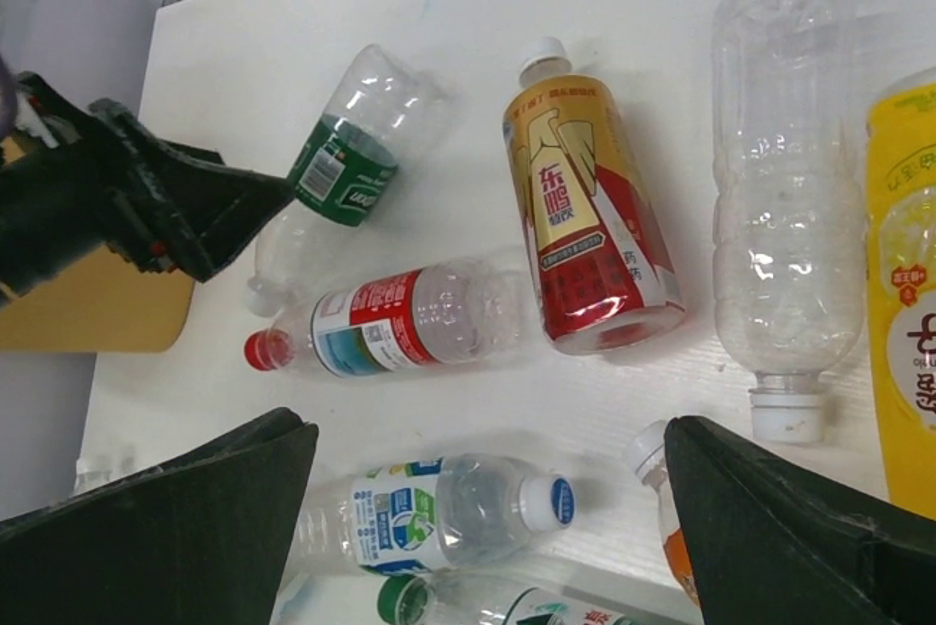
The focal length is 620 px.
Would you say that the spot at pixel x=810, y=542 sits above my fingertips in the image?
No.
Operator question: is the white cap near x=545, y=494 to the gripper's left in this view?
No.
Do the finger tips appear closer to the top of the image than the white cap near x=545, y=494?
Yes.
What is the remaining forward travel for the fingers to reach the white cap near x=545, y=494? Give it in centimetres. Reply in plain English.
Around 6.9 cm forward.
